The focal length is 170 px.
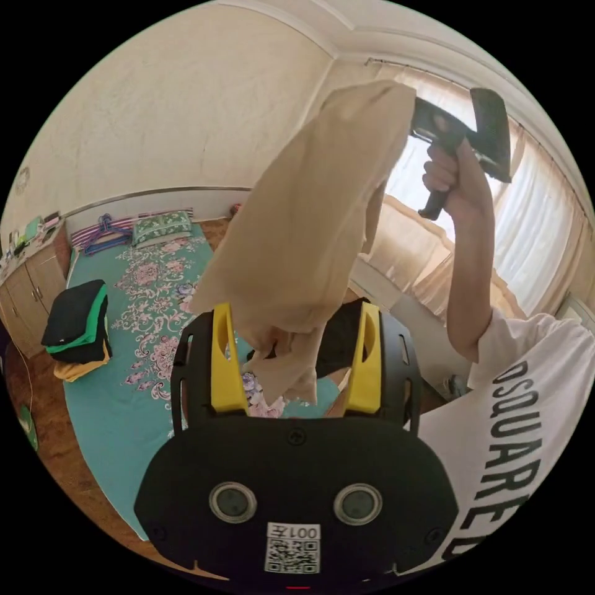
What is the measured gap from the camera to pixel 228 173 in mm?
1534

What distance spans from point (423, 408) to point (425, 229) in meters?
2.104

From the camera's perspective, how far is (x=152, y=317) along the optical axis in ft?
2.478

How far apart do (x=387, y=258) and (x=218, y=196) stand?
194.3 cm

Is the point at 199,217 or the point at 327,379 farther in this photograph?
the point at 199,217

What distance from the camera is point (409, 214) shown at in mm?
1299

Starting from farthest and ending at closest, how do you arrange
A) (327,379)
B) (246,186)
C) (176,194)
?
1. (246,186)
2. (176,194)
3. (327,379)

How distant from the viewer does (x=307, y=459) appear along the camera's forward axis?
40 millimetres

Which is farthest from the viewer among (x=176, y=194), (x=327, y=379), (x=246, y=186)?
(x=246, y=186)

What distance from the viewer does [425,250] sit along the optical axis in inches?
52.08

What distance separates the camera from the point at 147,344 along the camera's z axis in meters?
0.649

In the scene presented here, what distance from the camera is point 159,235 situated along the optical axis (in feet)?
3.762

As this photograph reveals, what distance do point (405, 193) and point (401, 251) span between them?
21.97 inches

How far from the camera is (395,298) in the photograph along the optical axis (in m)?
1.649

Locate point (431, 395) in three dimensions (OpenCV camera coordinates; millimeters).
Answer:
(1865, 1308, 1843)

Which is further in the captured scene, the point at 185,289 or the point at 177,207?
the point at 177,207

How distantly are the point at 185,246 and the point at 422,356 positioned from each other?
2.868m

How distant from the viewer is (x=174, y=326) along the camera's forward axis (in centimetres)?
78.3

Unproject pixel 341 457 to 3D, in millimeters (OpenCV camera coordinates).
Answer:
(13, 48, 41)

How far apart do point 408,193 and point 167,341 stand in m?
2.096

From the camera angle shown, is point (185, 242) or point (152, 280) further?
point (185, 242)

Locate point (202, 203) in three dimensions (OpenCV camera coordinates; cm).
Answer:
(-106.0, -107.4, 154.8)

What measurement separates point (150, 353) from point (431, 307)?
2217 millimetres
